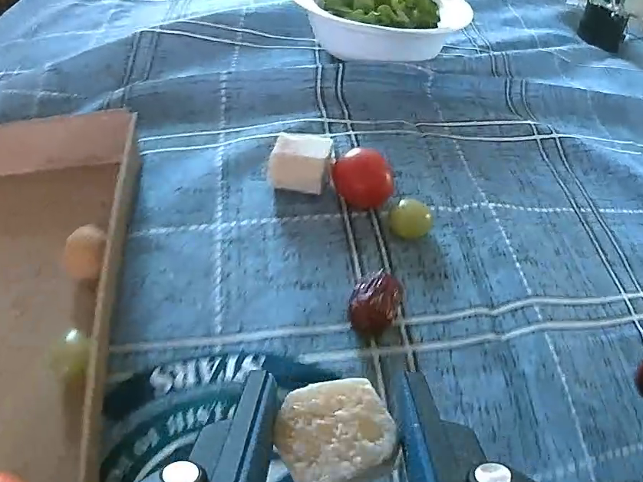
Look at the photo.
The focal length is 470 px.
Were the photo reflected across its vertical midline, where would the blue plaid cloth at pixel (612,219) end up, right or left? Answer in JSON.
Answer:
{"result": "left"}
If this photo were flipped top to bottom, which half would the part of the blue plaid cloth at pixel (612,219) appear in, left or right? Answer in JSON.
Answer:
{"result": "right"}
